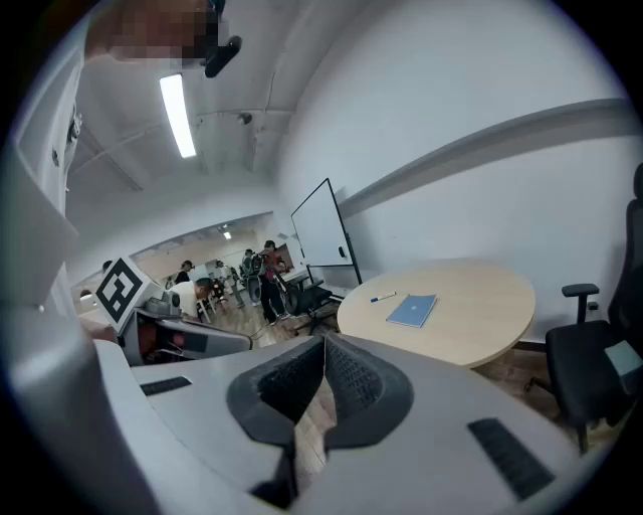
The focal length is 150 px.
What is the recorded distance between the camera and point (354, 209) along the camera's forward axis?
1.796 metres

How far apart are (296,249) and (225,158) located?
268.8 cm

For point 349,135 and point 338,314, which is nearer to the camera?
point 338,314

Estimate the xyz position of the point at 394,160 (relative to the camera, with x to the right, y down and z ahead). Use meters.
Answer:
(0.573, -0.799, 1.051)

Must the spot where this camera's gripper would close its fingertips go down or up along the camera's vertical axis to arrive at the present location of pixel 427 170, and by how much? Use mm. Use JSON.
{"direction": "up", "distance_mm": 744}

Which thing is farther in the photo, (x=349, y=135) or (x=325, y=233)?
(x=325, y=233)

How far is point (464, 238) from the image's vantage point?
879 mm

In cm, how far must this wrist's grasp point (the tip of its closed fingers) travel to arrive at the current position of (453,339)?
51.3

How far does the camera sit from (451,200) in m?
0.886

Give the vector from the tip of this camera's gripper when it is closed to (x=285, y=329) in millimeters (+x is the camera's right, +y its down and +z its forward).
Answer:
(-667, 1197, 2364)

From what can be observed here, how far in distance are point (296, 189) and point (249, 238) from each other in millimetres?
3558

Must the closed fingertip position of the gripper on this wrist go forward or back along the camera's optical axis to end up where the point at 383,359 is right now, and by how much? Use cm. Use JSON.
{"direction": "back", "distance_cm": 3.8}

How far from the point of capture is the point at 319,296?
1936 millimetres

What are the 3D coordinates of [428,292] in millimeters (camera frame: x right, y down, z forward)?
(549, 180, 698)

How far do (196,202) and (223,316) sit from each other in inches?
137.25

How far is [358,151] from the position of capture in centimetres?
131.1

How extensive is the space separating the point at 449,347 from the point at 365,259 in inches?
62.86

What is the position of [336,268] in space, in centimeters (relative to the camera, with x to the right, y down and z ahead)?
(20.1, 17.1, 256.7)

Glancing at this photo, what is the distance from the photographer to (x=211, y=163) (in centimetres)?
256.2

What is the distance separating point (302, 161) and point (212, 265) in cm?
469.9

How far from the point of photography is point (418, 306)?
23.88 inches

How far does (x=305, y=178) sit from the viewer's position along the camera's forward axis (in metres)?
2.246

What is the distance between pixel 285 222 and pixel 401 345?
3.453m

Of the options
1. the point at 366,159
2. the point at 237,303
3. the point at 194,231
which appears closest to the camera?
the point at 366,159

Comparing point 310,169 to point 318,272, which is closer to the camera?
point 310,169

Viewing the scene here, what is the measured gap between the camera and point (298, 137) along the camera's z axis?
6.734 feet

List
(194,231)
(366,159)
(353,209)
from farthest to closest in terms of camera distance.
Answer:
(194,231) > (353,209) > (366,159)
